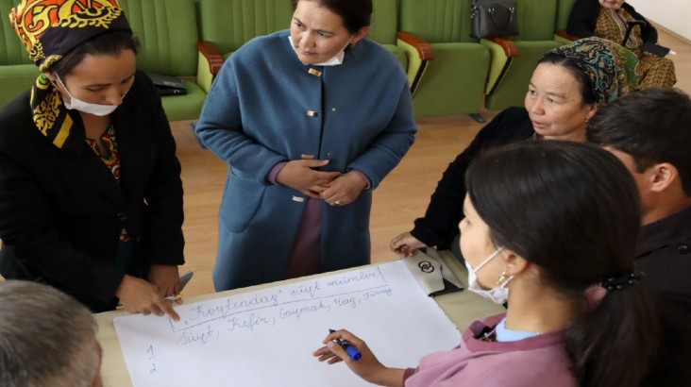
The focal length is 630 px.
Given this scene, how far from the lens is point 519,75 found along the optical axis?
470cm

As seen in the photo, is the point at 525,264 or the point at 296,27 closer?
the point at 525,264

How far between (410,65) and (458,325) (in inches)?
121

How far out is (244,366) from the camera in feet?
4.31

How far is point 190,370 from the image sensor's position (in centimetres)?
129

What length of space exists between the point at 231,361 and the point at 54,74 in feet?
2.28

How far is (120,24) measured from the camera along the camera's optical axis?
4.28 feet

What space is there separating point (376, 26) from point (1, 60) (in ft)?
7.77

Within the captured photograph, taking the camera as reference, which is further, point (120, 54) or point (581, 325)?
point (120, 54)

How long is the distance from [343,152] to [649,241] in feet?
2.66

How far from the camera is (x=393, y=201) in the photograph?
3.66 meters

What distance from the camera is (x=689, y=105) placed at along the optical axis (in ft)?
4.36

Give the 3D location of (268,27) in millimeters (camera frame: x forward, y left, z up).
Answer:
(4117, 504, 1084)

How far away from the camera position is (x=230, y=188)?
74.2 inches

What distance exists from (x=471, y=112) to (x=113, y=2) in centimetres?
372

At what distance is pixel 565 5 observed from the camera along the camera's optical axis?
493 centimetres

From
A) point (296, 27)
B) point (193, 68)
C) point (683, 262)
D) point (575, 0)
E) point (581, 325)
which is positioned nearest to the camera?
point (581, 325)

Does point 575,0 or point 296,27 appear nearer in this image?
point 296,27

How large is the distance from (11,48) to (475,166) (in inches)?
136

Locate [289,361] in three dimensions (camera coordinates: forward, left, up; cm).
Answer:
(134, 12, -36)

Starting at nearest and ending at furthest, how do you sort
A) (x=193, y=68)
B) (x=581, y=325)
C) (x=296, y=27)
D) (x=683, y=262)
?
(x=581, y=325), (x=683, y=262), (x=296, y=27), (x=193, y=68)

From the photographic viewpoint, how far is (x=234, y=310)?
1464mm

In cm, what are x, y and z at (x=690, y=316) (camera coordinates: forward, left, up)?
(111, -61, -22)
